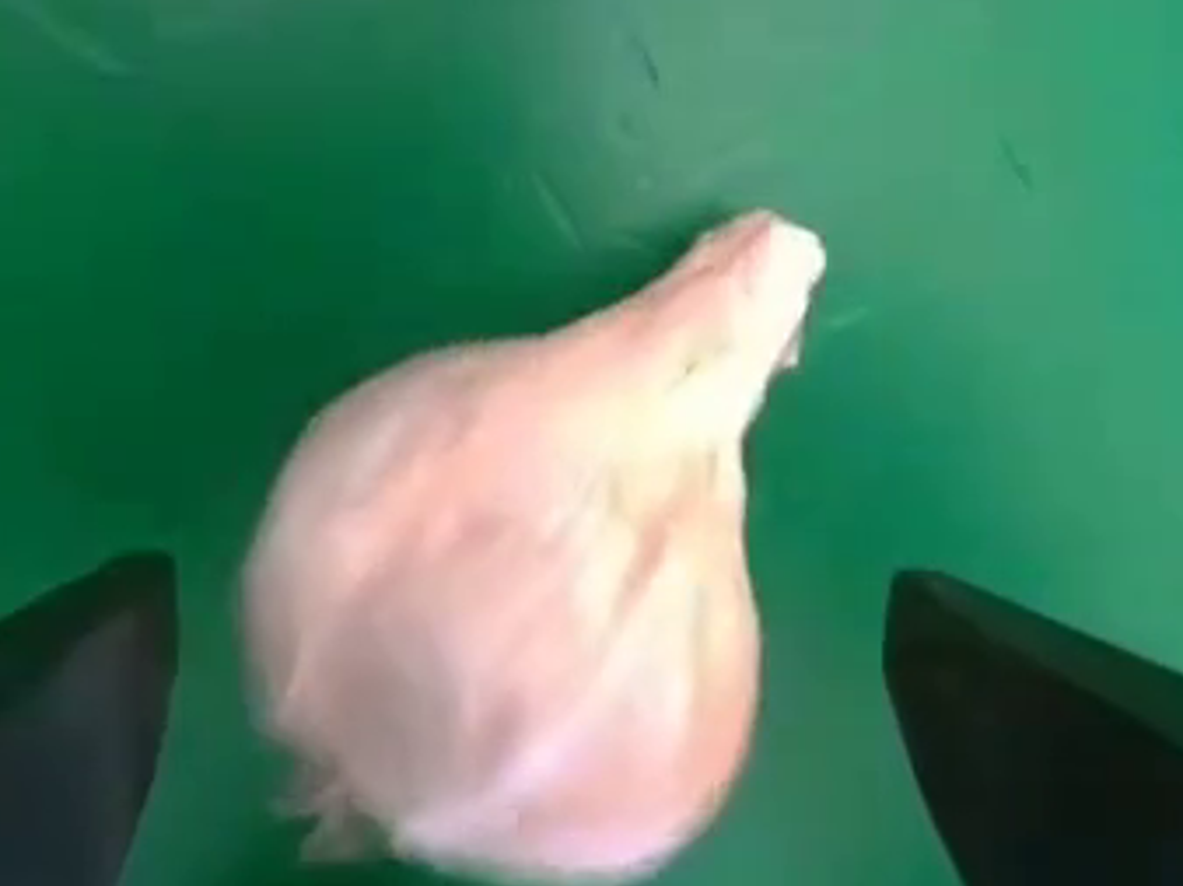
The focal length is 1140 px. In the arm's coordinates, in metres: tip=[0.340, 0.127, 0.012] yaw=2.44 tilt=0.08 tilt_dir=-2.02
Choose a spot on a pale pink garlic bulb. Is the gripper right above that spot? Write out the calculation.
Pale pink garlic bulb: at (519, 646)
Going straight down, the gripper lands at: (547, 604)
Gap right in the picture ≈ -0.004 m
Gap up in the picture ≈ 0.008 m, after correcting for the viewing angle (in raw pixels, the point is below the landing spot)
Picture right, in the arm's axes = (cos(yaw), sin(yaw)) = (cos(2.44), sin(2.44)) = (-0.764, 0.645)
Picture up, in the arm's axes = (-sin(yaw), cos(yaw)) = (-0.645, -0.764)
Move = gap right * picture right + gap up * picture up = -0.004 * (-0.764, 0.645) + 0.008 * (-0.645, -0.764) = (-0.002, -0.009) m
Goal = tip + move = (0.340, 0.127) + (-0.002, -0.009) = (0.338, 0.118) m
Distance to move = sqrt((-0.002)^2 + (-0.009)^2) = 0.009 m
Lined up (within 0.02 m)? 0.009 < 0.02, so yes
